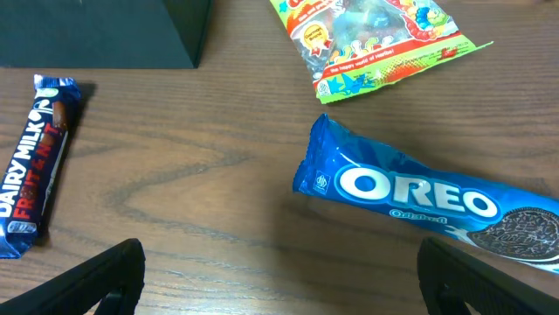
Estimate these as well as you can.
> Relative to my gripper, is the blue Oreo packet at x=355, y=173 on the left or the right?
Confirmed: right.
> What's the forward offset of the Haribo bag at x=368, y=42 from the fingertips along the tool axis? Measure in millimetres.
About 177 millimetres.
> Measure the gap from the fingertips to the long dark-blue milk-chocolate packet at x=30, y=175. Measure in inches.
Estimated at 8.3 inches.
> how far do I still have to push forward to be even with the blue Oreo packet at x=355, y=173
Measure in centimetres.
It's 8.2 centimetres.
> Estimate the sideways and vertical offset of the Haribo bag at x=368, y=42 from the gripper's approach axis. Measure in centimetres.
To line the gripper up with the Haribo bag at x=368, y=42 in its own frame, it should move 7.3 centimetres to the right and 6.0 centimetres up.
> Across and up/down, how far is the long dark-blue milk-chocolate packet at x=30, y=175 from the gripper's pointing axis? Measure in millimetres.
It's 181 millimetres to the left and 27 millimetres down in the gripper's frame.
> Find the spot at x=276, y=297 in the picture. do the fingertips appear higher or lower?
The fingertips are higher in the picture.
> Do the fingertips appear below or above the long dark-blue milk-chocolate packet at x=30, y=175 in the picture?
In the picture, the fingertips are below the long dark-blue milk-chocolate packet at x=30, y=175.
